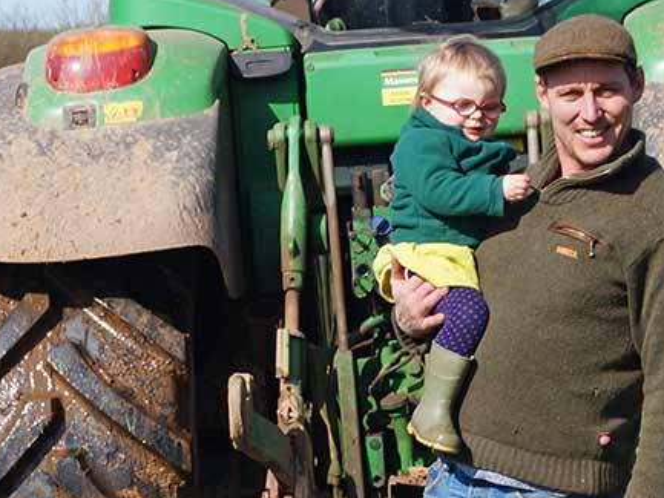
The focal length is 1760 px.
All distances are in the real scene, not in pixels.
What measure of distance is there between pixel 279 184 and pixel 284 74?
1.13 feet

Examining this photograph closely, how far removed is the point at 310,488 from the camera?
10.8 ft

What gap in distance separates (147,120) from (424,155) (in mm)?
798

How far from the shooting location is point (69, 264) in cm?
350

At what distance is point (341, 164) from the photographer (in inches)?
155

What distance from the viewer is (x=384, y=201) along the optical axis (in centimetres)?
375

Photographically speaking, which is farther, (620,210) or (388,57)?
(388,57)

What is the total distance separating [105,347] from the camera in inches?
134

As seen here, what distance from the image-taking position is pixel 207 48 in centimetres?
383

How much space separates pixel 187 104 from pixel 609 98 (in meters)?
1.18

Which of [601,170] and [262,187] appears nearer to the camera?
[601,170]

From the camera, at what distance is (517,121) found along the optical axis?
3859 millimetres

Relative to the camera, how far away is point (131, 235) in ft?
10.9

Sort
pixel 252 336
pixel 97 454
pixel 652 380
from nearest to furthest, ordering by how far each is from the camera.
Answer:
pixel 652 380
pixel 97 454
pixel 252 336

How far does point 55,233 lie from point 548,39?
110cm

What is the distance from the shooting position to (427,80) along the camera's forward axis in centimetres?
302

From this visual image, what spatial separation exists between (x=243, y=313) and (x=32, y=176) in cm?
71

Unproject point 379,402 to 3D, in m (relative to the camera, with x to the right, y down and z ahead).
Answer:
(0.10, 0.32, 3.61)

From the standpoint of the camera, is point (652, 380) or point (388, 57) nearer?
point (652, 380)

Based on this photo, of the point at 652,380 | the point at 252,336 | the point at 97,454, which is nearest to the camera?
the point at 652,380

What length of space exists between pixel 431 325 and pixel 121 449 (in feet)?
2.51

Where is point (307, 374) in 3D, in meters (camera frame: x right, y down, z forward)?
(-0.05, 0.25, 3.54)

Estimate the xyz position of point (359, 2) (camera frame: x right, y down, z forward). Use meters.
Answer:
(0.07, -0.64, 4.59)
